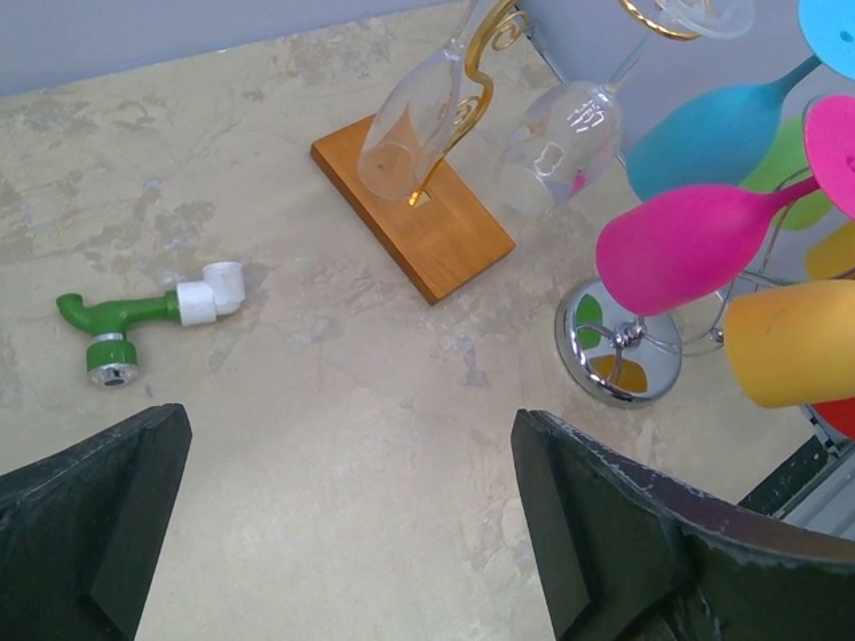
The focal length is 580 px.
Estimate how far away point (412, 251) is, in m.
0.580
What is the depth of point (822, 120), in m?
0.288
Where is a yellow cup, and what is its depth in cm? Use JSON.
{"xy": [828, 339], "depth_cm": 34.3}
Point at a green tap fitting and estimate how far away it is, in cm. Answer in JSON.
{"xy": [206, 299], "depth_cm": 48.8}
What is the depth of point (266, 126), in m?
0.617
